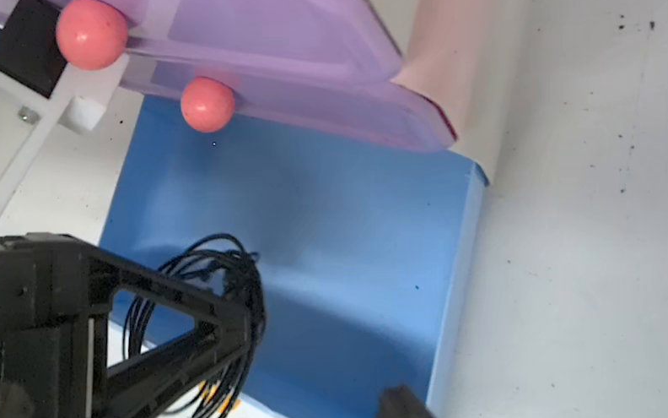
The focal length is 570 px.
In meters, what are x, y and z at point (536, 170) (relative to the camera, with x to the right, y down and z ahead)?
(0.094, -0.021, 0.314)

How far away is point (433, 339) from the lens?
1.025 feet

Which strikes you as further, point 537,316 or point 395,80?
point 537,316

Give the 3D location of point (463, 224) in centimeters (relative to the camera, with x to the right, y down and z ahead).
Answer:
(5.4, 0.3, 28.4)

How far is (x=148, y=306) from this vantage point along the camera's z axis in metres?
0.23

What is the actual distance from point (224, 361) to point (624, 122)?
0.21 meters

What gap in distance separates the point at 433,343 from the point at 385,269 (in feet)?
0.12

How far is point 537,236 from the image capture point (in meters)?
0.31

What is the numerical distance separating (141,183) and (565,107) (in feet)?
0.79

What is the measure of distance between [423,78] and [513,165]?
145 mm

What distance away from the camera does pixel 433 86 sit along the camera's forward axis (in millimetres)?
190

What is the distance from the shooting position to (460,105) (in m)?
0.21

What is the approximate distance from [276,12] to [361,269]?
20.1 centimetres

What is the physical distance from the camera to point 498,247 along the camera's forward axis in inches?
12.28

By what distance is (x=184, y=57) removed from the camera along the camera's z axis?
0.20 meters

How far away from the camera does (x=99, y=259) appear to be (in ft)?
0.60

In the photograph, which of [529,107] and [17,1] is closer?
[17,1]

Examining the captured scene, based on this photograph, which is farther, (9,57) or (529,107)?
(529,107)

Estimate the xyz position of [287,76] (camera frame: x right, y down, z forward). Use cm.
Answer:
(-1.6, -4.2, 19.2)

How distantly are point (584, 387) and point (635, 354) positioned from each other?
0.02 m

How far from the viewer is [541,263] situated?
306mm
